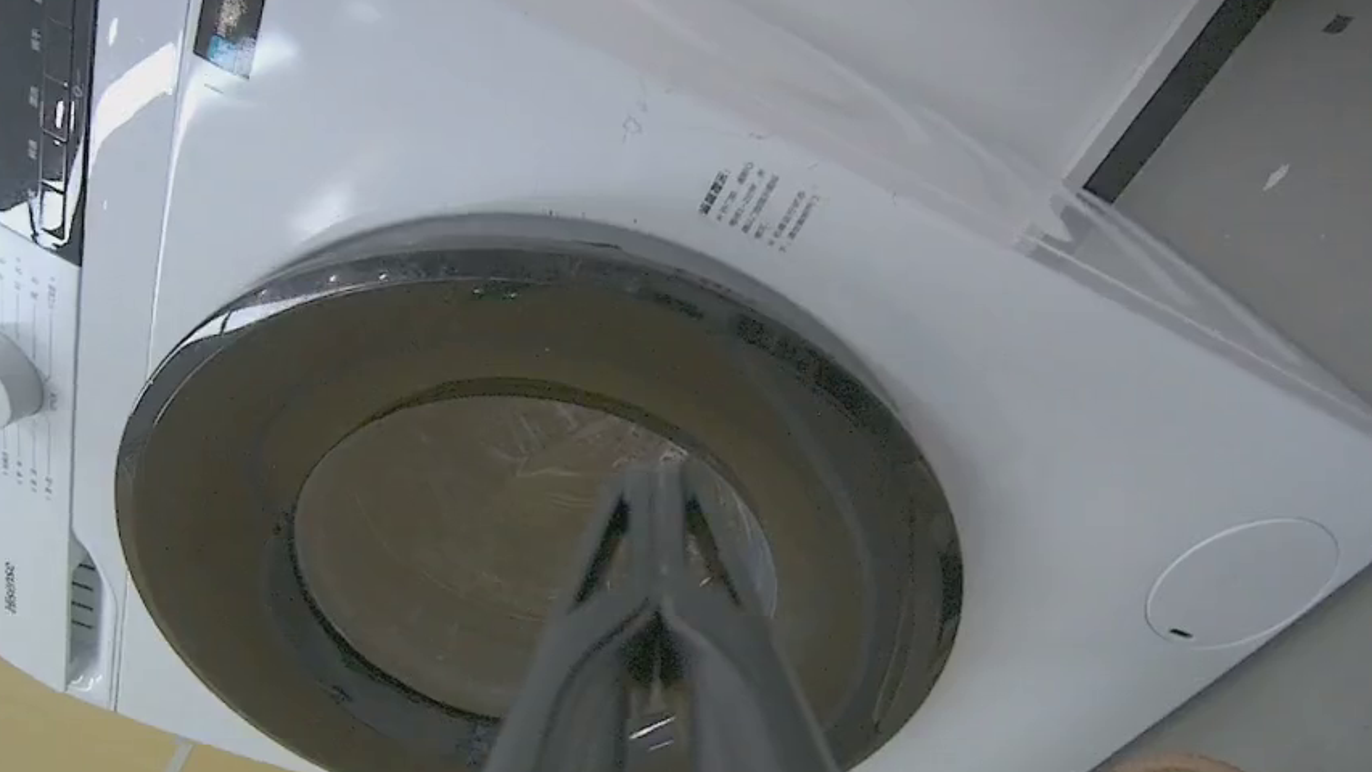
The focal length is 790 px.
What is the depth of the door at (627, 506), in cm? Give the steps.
Actual span: about 45.0 cm
Opposite edges: (129, 561), (933, 473)
Span in pixels = sqrt((933 - 129)^2 + (561 - 473)^2) = 809 px
Distance = focal length * actual span / span in pixels = 790 * 45.0 / 809 = 43.9 cm
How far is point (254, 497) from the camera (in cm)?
44.8
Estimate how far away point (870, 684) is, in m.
0.486
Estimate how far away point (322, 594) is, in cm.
52.6
